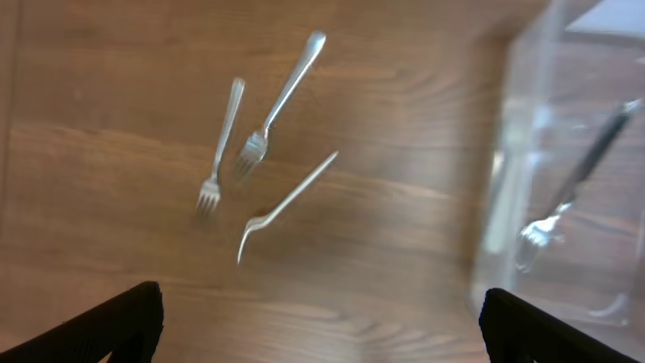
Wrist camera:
(1) teleop check: sideways distance from claw to the white plastic utensil located at (x=297, y=192)?
A) left: 0.029 metres B) right: 0.029 metres
Solution: A)
(2) if the hand moves 0.35 metres straight ahead, does it still fall short of the white plastic utensil located at (x=297, y=192)
A) No B) Yes
Solution: A)
